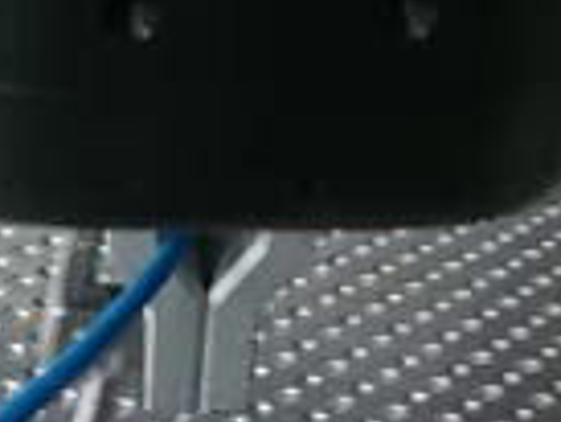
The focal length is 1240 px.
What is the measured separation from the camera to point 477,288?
53.8 cm

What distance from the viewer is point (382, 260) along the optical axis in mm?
537

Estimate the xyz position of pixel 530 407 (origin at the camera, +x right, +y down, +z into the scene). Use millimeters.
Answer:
(93, 74, 478)

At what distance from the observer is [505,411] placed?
471 mm

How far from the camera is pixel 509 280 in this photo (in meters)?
0.549

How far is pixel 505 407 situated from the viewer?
18.66 inches

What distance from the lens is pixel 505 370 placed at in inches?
19.40

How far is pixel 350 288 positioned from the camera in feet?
1.683

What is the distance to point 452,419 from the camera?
462mm

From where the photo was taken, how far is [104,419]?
283mm
